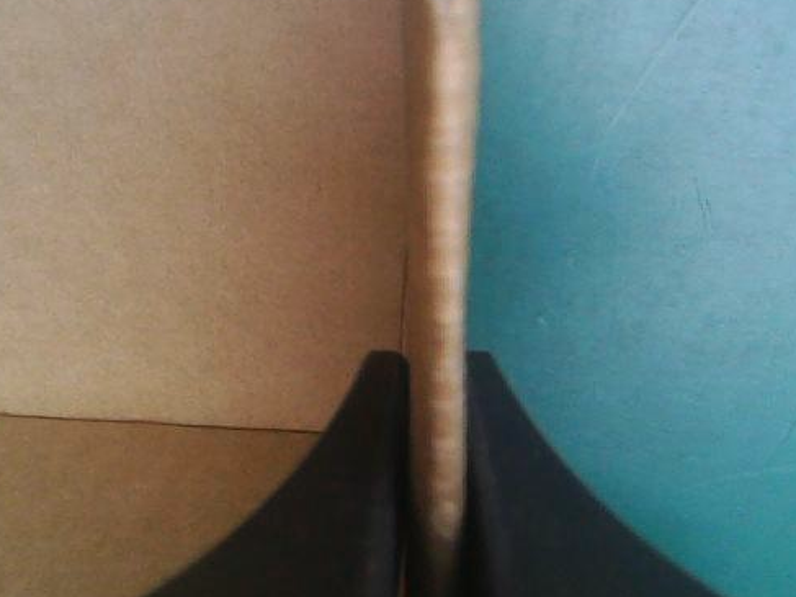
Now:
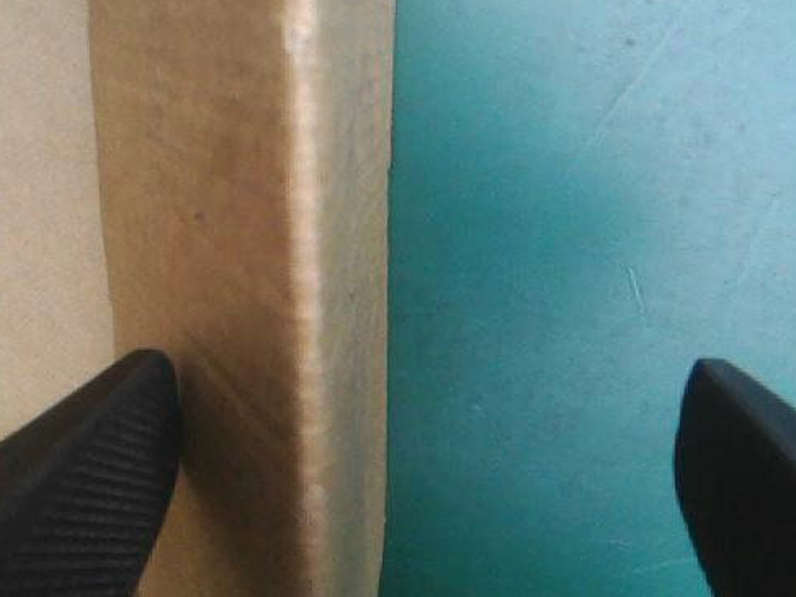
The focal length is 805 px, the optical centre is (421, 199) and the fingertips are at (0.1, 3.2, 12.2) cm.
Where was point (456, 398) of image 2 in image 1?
[524, 310]
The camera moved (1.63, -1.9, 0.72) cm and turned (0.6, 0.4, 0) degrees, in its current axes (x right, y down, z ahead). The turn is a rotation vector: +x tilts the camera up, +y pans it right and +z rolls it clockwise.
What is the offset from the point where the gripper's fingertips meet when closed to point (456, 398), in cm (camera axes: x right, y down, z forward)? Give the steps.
Same point in image 1: (524, 310)
Lens distortion: small
Corrected for the turn = (524, 310) rotated by (-0.6, -0.4, 0) degrees = (518, 319)
Shift in y = 319 − 398 = -79 px
Pixels from centre = 319 − 199 = 120 px
Depth = (focal length × move down − pixels from centre × move ahead) / shift = (805 × (-1.9) − 120 × 0.72) / (-79) = (-1529.5 − 86.4) / (-79) = -1615.9 / (-79) = 20.5 cm
Right of the camera = (x − centre x) × depth / focal length = (456 − 421) × 20.5 / 805 = 0.9 cm
Down from the camera = (y − centre y) × depth / focal length = (398 − 199) × 20.5 / 805 = 5.1 cm
Offset = (right, down, depth) − fingertips = (0.9, 5.1, 20.5) − (0.1, 3.2, 12.2) = (0.8, 1.9, 8.3) cm
Between the fingers? no
